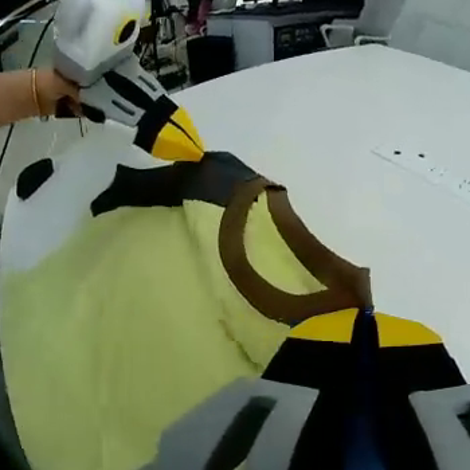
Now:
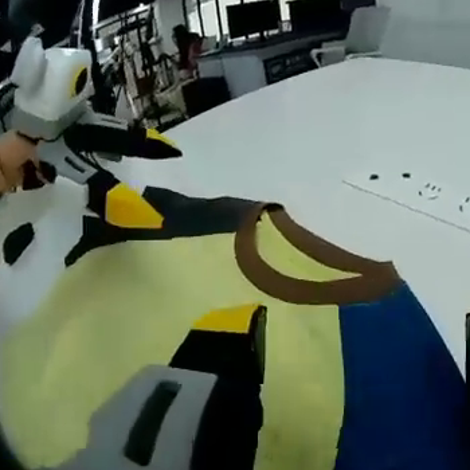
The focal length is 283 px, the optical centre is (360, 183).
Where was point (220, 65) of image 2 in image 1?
[230, 25]
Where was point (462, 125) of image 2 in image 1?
[464, 124]
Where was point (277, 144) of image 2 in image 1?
[312, 113]
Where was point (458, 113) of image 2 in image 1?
[461, 113]
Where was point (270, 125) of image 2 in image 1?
[302, 96]
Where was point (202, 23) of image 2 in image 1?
out of view
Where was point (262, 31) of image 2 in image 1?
out of view
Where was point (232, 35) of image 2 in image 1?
out of view
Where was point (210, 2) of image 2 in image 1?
out of view
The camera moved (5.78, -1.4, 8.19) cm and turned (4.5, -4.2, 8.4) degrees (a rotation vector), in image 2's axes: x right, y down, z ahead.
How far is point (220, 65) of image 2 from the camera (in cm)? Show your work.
Same point in image 1: (230, 25)
Lens distortion: too large to triangulate
Estimated depth ~ 207.2 cm
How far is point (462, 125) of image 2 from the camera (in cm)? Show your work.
Same point in image 1: (464, 124)
Lens distortion: too large to triangulate
Estimated depth ~ 39.3 cm
